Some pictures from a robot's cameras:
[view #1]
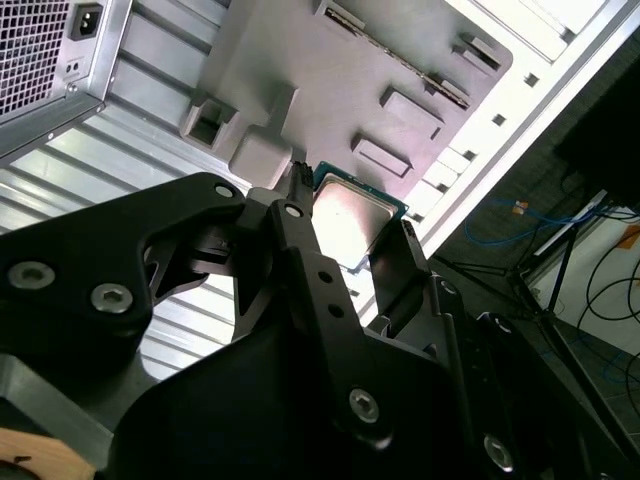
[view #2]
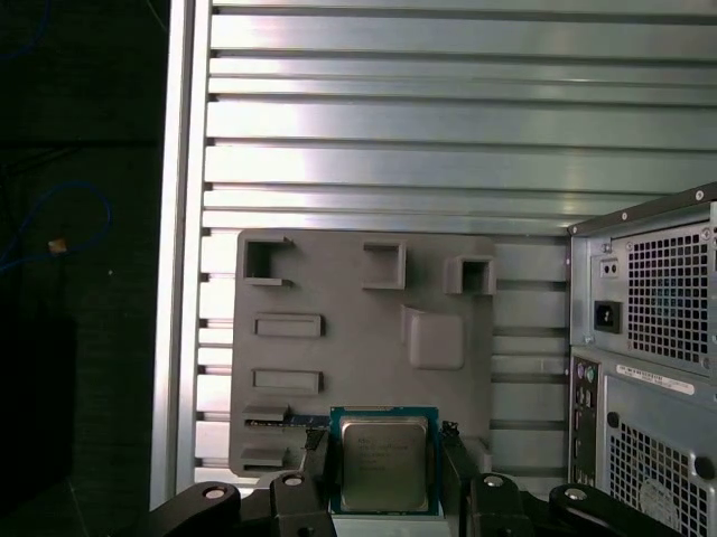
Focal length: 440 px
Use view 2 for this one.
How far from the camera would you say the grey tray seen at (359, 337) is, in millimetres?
373 millimeters
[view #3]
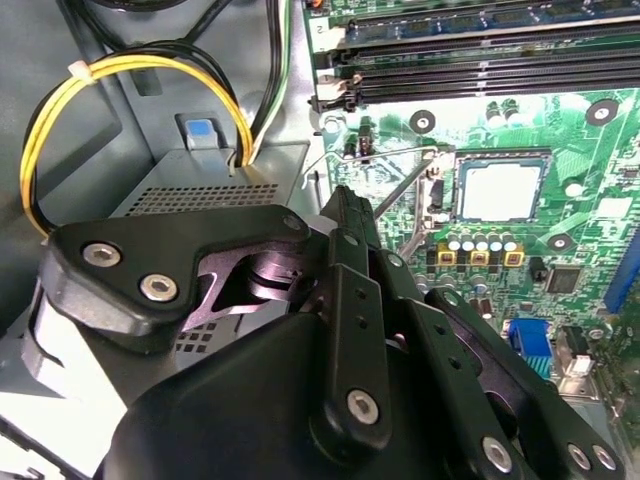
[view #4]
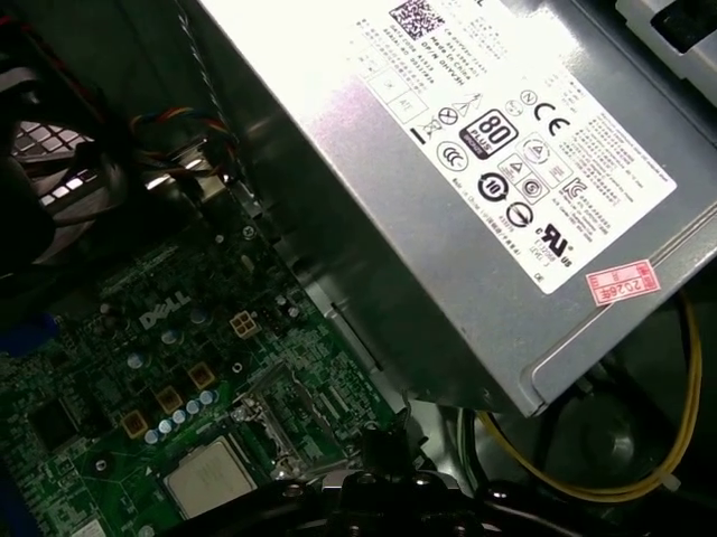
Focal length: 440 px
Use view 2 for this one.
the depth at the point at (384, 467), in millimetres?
147 millimeters
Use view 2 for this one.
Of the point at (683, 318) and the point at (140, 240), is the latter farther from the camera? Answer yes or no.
yes
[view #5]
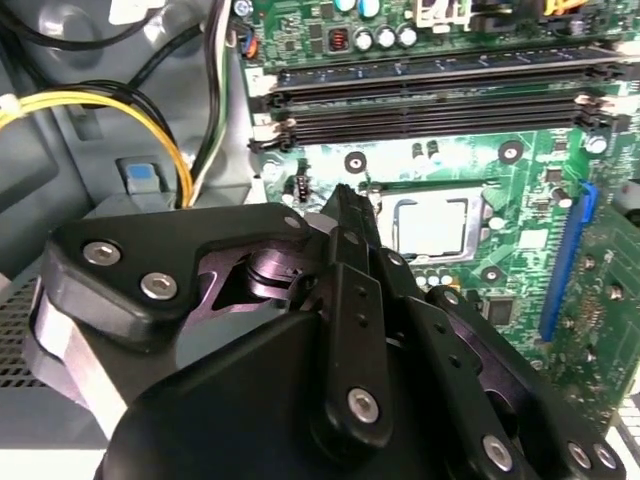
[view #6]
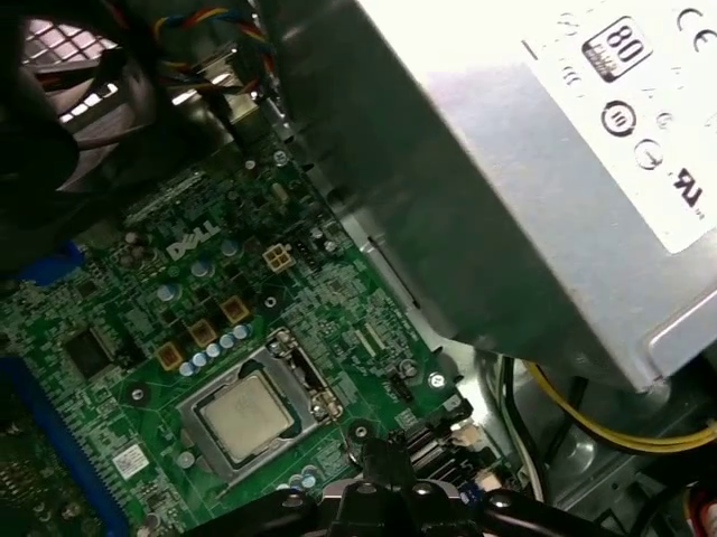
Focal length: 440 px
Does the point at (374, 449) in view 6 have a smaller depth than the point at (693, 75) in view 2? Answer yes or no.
yes
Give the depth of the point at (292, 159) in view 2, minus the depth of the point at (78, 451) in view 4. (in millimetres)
182 millimeters
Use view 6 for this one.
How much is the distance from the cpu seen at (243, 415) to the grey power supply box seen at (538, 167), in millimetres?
172 millimeters
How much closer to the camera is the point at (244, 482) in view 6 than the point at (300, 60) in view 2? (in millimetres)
187 millimeters
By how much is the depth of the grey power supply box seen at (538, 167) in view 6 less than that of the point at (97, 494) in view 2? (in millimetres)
1134 millimeters
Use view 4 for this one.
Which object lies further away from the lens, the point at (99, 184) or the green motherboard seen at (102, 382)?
the green motherboard seen at (102, 382)
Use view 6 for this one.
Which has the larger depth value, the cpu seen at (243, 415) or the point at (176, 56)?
the cpu seen at (243, 415)
